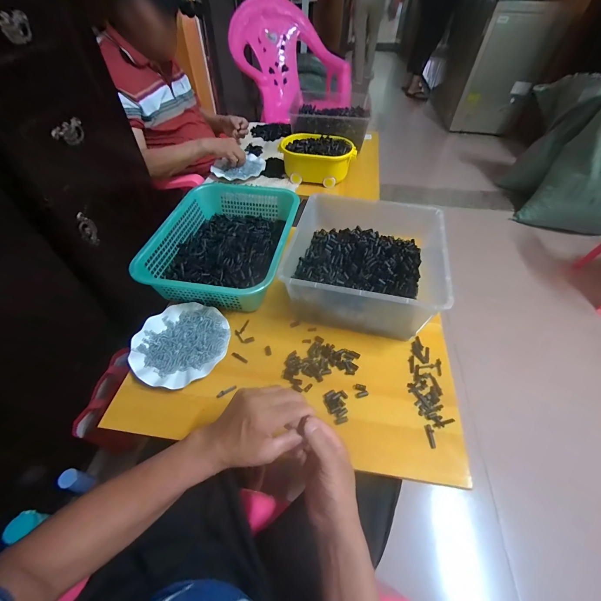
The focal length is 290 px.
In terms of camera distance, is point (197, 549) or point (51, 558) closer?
point (51, 558)

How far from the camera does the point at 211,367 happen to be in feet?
1.734

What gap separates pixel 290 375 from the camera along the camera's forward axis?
1.766 feet

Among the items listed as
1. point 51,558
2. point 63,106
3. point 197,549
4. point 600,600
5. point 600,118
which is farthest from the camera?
point 600,118

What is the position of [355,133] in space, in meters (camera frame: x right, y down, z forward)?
(0.211, -0.640, 1.118)

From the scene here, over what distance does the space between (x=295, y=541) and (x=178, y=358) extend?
0.369 m

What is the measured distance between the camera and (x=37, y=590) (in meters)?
0.290

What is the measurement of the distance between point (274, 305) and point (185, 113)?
96.9cm

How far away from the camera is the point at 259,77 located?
1447 mm

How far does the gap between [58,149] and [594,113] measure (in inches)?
85.24

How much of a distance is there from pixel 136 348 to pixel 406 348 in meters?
0.520

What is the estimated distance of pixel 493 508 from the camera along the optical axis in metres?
1.019

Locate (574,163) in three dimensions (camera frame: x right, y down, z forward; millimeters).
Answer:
(1392, -694, 1483)

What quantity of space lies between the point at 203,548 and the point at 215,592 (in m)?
0.077

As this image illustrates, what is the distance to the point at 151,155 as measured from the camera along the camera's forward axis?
2.896 ft

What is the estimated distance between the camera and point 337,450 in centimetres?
37.8

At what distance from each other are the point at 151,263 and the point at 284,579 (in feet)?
2.020

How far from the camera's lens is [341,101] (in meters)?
1.809

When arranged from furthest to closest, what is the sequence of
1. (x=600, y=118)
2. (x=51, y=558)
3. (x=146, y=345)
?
(x=600, y=118)
(x=146, y=345)
(x=51, y=558)

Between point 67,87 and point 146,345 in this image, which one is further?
point 67,87

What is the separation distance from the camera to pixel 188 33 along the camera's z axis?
1.356 m

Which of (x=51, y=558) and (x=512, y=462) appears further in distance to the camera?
(x=512, y=462)

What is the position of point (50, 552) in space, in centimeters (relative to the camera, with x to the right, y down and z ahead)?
(-25.2, 25.4, 29.5)
